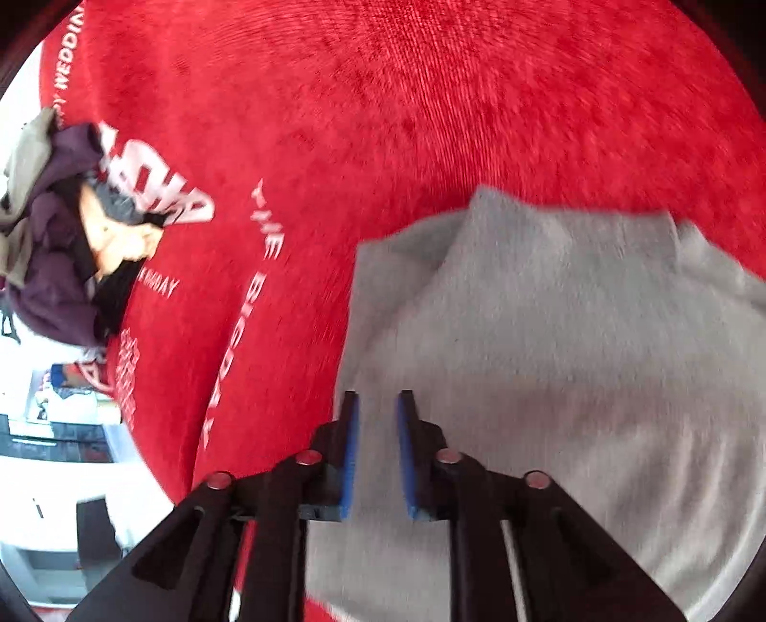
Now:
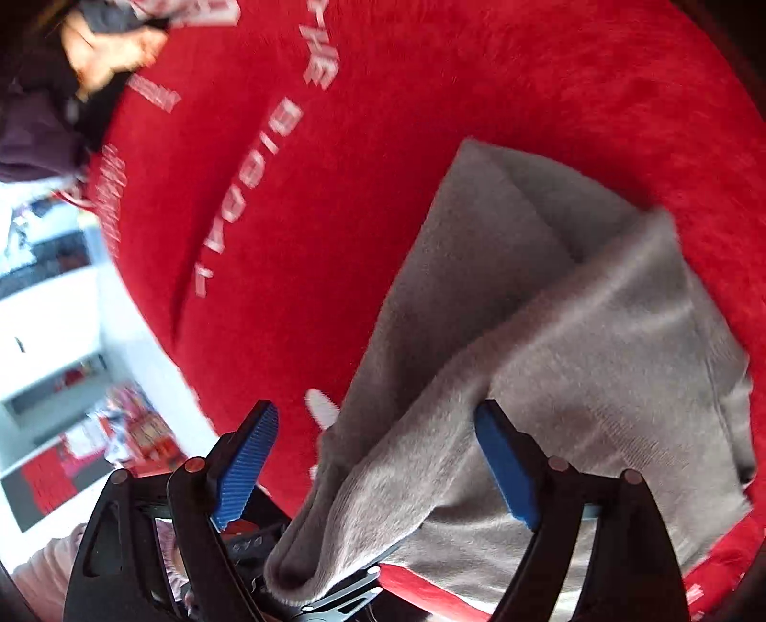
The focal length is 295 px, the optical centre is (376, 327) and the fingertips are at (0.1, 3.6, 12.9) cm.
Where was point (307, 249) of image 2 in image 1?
[278, 384]
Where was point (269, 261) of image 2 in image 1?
[253, 403]
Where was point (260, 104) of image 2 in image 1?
[237, 281]
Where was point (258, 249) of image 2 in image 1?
[245, 394]
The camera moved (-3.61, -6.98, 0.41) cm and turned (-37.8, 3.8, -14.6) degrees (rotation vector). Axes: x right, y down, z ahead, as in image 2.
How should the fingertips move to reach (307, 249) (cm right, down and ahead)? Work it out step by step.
In image 1: (278, 384)
Lens distortion: small
Without the rotation = (278, 384) rotated by (37.8, -3.8, 14.6) degrees = (255, 142)
Disparity in y = 142 − 249 = -107 px
Pixels from centre = 142 − 327 = -185 px
Depth = (focal length × move down − pixels from centre × move ahead) / disparity = (295 × (-6.98) − (-185) × 0.41) / (-107) = (-2059.1 − (-75.85)) / (-107) = -1983.25 / (-107) = 18.5 cm
Right of the camera ≈ -4.6 cm
Down from the camera ≈ -5.1 cm
Offset = (right, down, depth) − fingertips = (-4.6, -5.1, 18.5) − (0.1, 3.6, 12.9) = (-4.7, -8.7, 5.6) cm
Would the fingertips close on that exact spot? no
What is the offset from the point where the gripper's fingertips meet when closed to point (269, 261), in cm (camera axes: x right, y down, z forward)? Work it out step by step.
In image 1: (253, 403)
Lens distortion: too large to triangulate
Depth by eye ≈ 21.2 cm
Right of the camera ≈ -8.2 cm
Down from the camera ≈ -5.0 cm
Offset = (right, down, depth) − fingertips = (-8.2, -5.0, 21.2) − (0.1, 3.6, 12.9) = (-8.3, -8.6, 8.3) cm
Would the fingertips close on that exact spot? no
